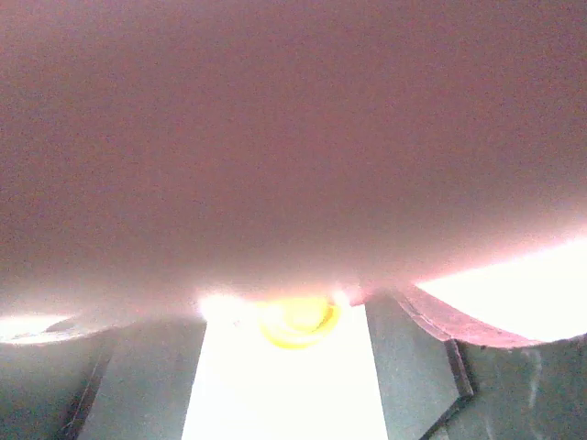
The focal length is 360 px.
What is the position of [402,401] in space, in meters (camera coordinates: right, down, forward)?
(0.026, 0.046, 0.091)

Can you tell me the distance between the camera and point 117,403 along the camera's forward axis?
73mm

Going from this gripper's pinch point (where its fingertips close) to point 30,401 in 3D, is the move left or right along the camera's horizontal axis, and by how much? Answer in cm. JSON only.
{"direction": "left", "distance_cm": 3.6}

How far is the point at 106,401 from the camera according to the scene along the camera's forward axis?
6.9 centimetres

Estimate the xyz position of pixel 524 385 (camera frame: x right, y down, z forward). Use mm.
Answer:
(29, 22, 47)

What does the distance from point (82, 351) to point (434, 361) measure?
0.06 metres

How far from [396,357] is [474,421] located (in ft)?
0.12

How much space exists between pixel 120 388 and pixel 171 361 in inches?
1.11

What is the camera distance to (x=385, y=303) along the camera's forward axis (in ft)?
0.35

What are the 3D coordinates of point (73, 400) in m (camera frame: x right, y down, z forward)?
(-0.039, 0.031, 0.061)

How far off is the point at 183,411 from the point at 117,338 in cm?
5.3

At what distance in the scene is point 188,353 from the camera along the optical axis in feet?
0.38

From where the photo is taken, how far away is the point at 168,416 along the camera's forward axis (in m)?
0.10

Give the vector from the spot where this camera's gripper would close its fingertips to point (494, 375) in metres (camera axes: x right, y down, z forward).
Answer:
(0.033, 0.004, -0.099)

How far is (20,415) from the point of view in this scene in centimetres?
5.3

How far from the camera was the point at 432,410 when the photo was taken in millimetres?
71

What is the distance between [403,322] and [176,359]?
0.216 ft

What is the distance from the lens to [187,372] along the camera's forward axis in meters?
0.12

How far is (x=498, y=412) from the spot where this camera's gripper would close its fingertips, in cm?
10.3

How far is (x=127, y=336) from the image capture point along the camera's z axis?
3.04 inches
